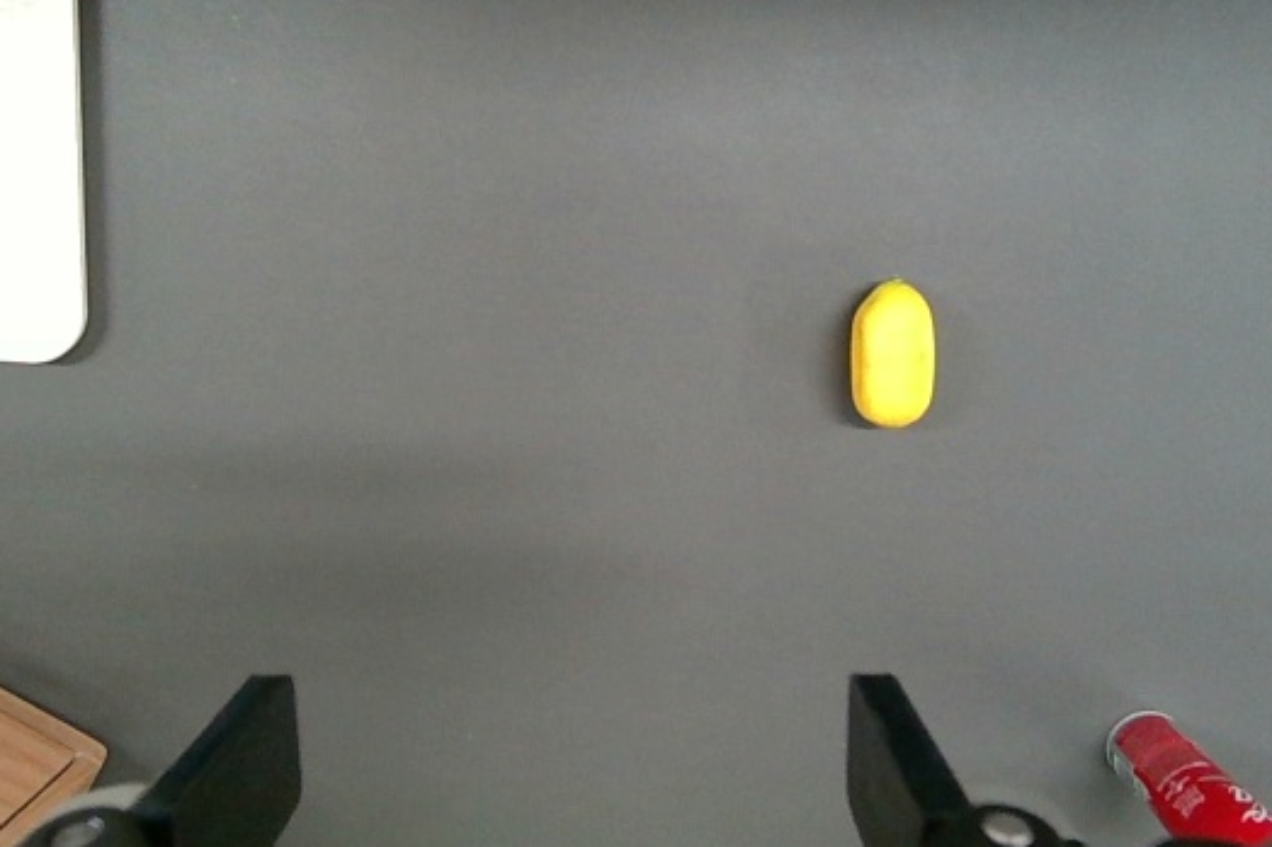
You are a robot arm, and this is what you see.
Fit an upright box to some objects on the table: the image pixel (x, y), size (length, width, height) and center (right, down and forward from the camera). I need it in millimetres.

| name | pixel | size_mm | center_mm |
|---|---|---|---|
| yellow oval object | [892, 343] | [81, 46, 48] | [150, -44, 561] |

